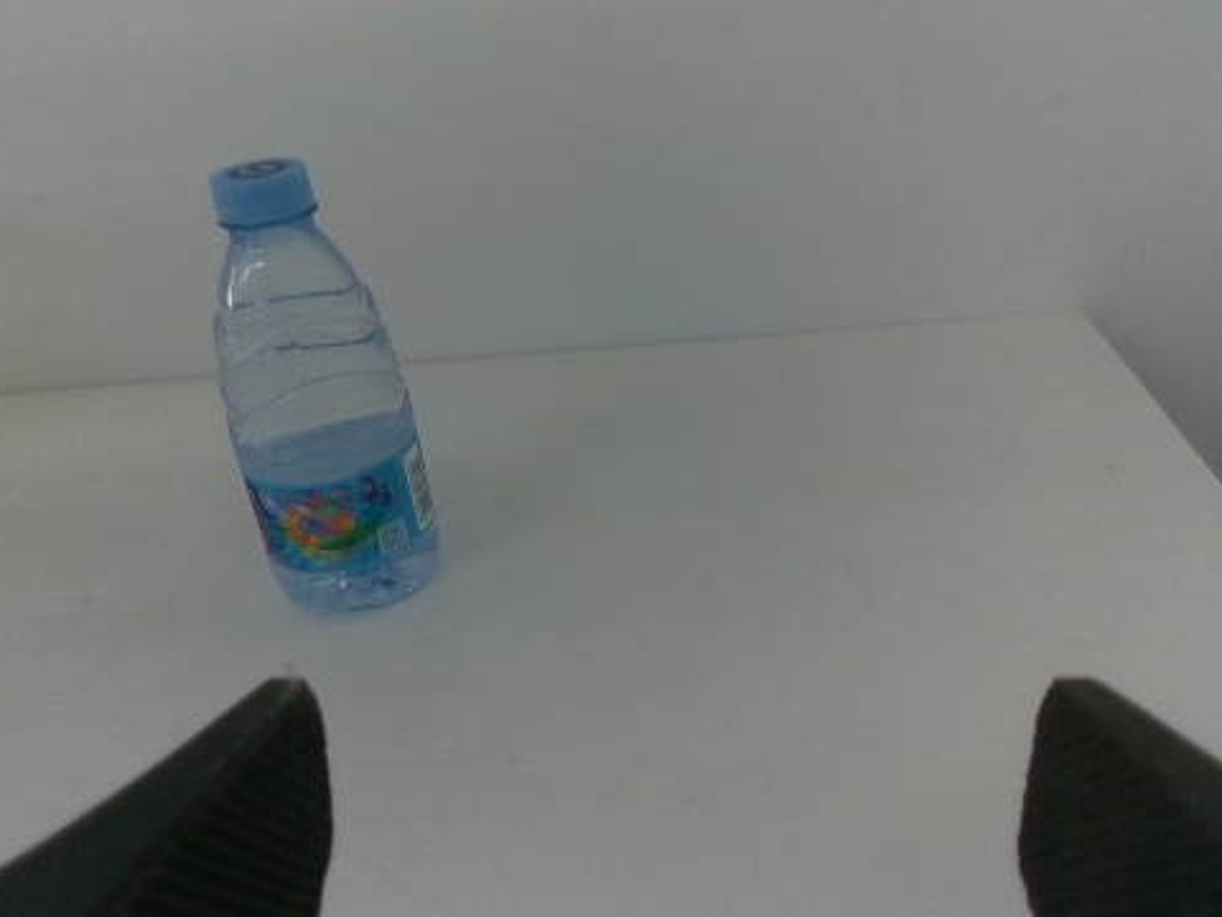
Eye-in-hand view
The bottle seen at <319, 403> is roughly 2.4 inches across.
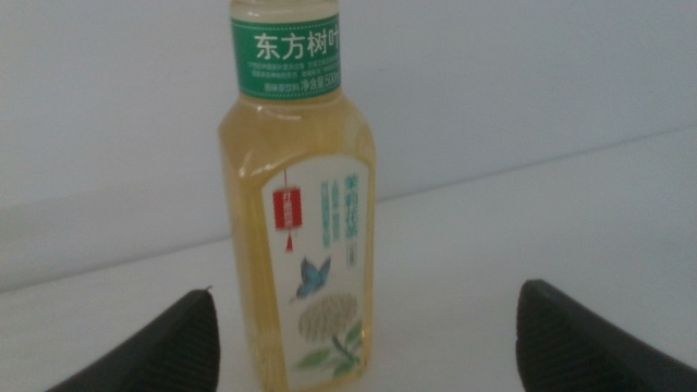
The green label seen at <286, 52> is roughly 1.1 inches across.
